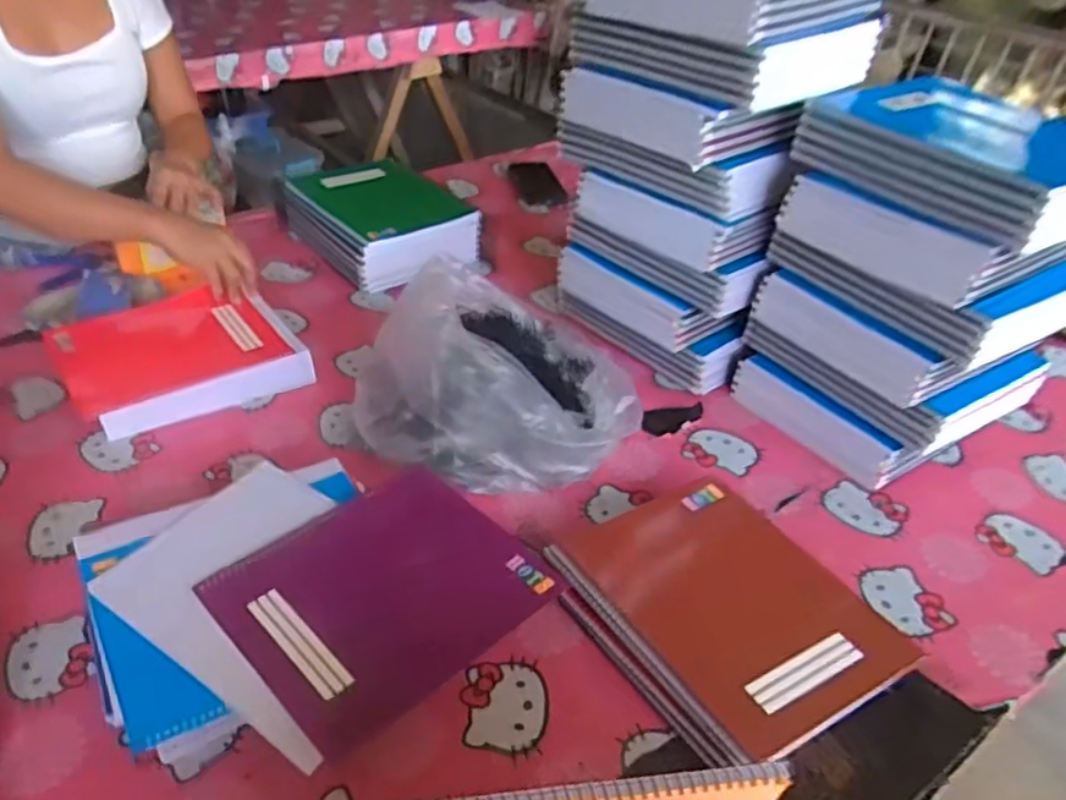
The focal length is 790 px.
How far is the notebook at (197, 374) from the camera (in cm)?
98.6
